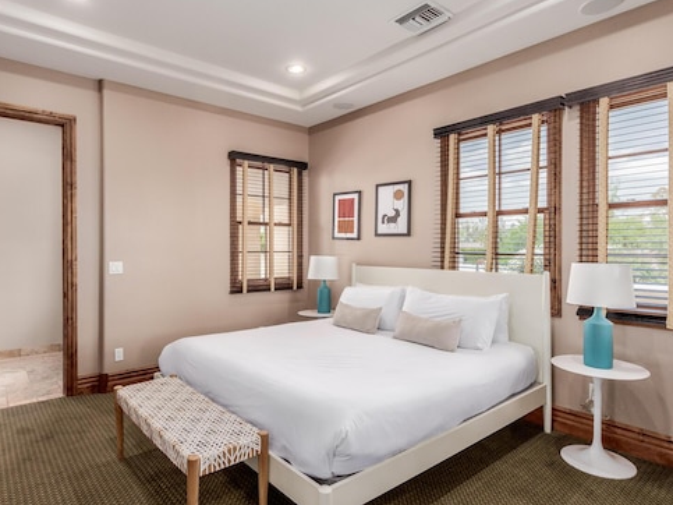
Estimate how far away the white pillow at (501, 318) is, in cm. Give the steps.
Endpoints: (499, 293), (501, 343)
True size: about 36.1 cm
Apparent size = sqrt((501 - 499)^2 + (343 - 293)^2) = 50 px
Focal length: about 440 px
Depth = focal length * true size / apparent size = 440 * 36.1 / 50 = 317.7 cm
